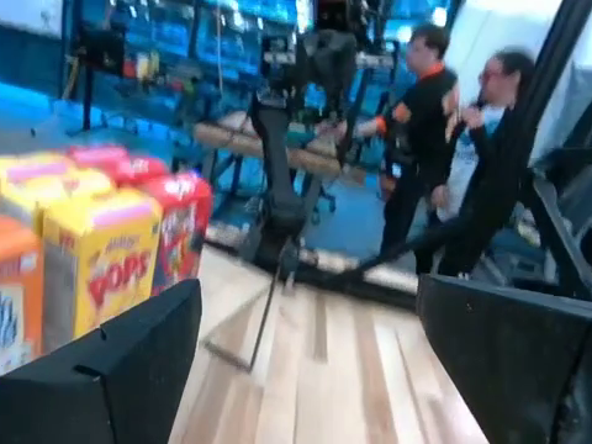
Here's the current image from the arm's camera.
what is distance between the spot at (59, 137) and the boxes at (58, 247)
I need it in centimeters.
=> Somewhere around 393.5 cm.
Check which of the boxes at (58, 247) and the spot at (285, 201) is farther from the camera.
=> That's the spot at (285, 201).
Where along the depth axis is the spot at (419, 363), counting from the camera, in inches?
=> Somewhere near 25.7 in.
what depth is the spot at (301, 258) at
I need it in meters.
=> About 0.843 m from the camera.
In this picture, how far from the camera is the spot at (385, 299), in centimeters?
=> I'd estimate 81.0 cm.
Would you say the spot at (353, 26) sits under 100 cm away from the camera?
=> Yes
